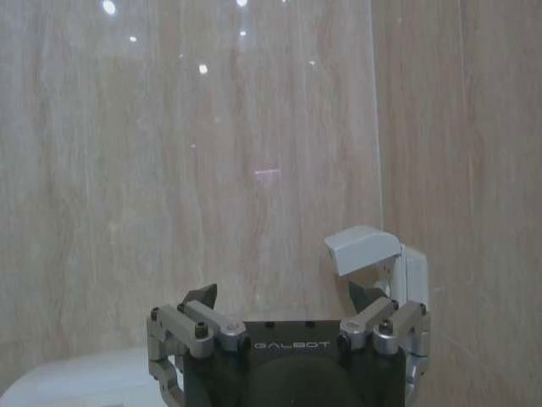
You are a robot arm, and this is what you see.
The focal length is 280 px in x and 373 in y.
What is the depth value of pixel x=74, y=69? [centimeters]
50cm
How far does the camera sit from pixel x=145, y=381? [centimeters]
40cm
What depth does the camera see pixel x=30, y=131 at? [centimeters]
50cm
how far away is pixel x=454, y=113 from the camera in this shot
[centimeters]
38cm
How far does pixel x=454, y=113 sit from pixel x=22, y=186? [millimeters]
741mm
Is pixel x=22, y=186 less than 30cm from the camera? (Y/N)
N
